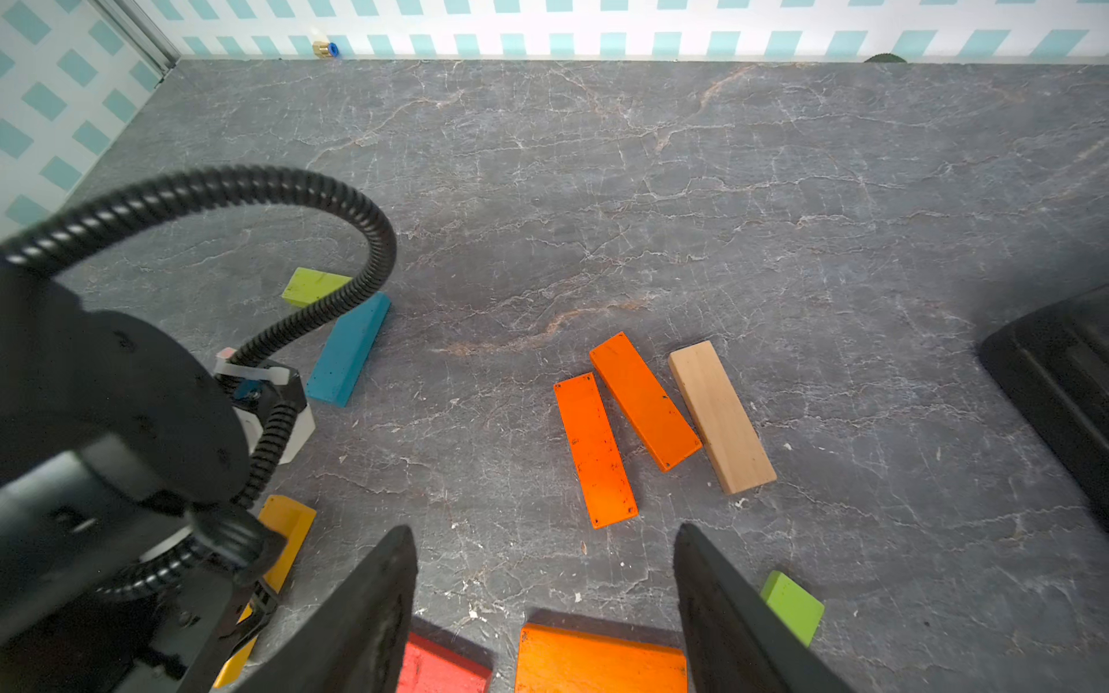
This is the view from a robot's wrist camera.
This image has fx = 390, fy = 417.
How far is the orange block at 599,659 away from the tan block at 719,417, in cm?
14.8

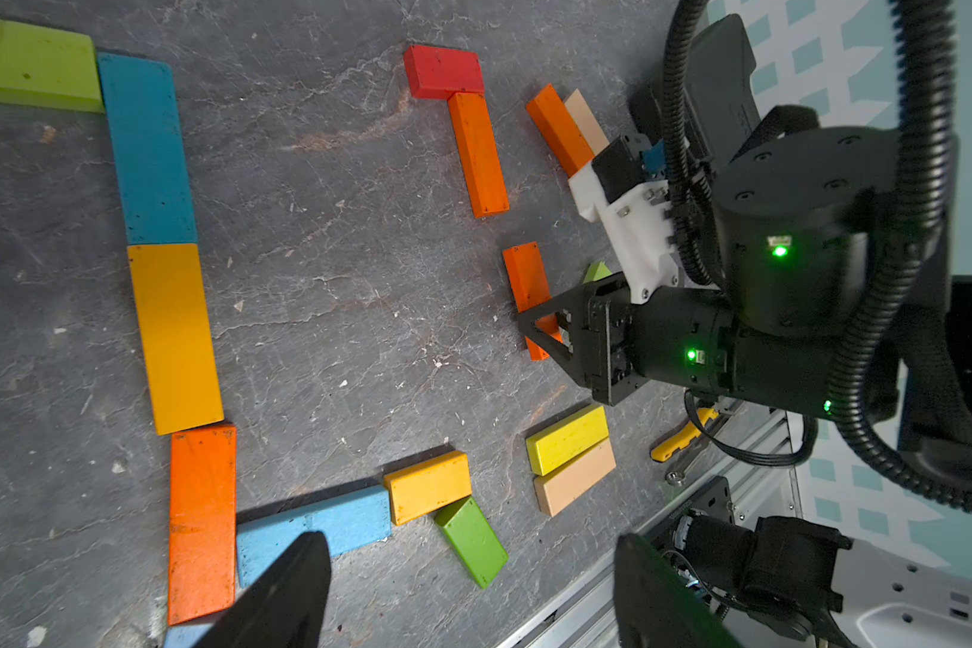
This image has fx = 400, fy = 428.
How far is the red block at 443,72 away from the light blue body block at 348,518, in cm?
30.2

